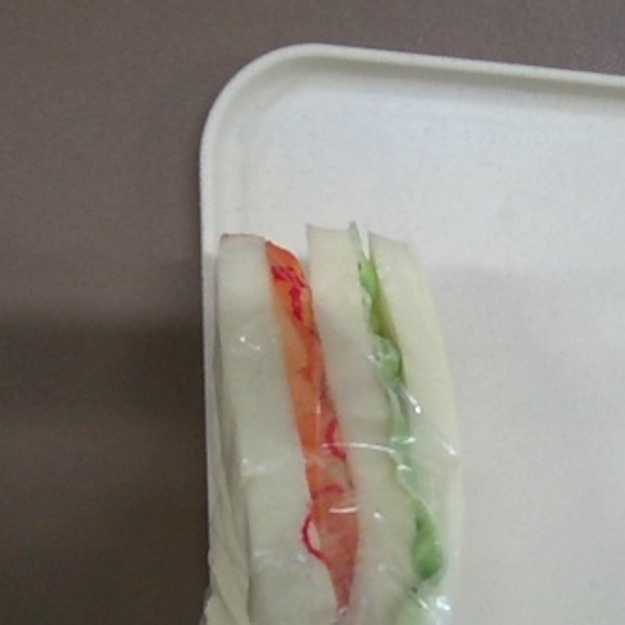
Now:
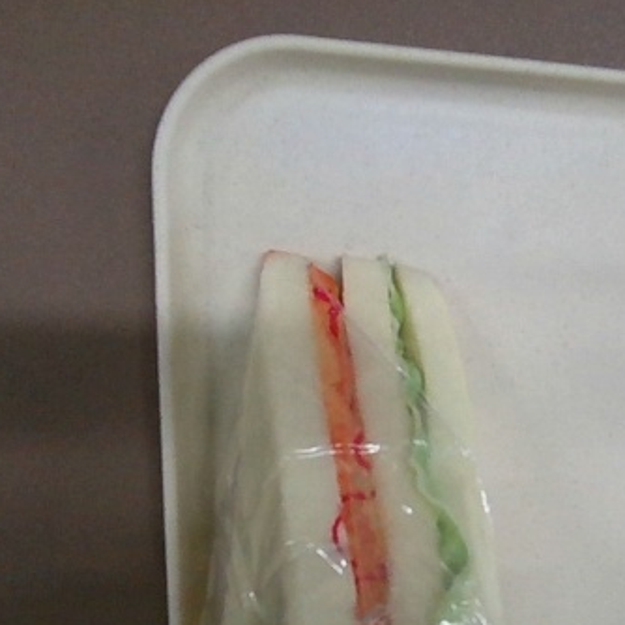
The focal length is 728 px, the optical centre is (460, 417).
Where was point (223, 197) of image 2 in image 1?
[258, 183]
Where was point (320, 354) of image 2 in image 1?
moved
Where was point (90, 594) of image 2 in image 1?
[142, 527]
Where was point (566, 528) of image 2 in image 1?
[553, 475]
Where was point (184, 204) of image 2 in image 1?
[225, 189]
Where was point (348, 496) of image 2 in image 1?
moved
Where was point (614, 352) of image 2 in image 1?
[597, 321]
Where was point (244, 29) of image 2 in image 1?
[277, 37]
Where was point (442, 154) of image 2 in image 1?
[448, 146]
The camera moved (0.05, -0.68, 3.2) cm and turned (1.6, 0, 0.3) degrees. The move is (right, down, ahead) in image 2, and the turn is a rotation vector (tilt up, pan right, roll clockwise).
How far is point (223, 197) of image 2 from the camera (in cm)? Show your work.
Same point in image 1: (258, 183)
Lens distortion: small
With the camera's turn undone = (258, 183) rotated by (-1.6, 0, -0.3) degrees = (259, 206)
Shift in x = 259 - 223 = 36 px
Pixels from centre = 259 - 460 = -201 px
Depth = (focal length * move right - pixels from centre * move ahead) / shift = (728 * 0.05 - (-201) * 3.2) / 36 = (36.4 - (-643.2)) / 36 = 679.6 / 36 = 18.9 cm
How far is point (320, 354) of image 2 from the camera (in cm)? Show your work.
Same point in image 1: it moved, so can't triangulate
Depth: about 16.3 cm
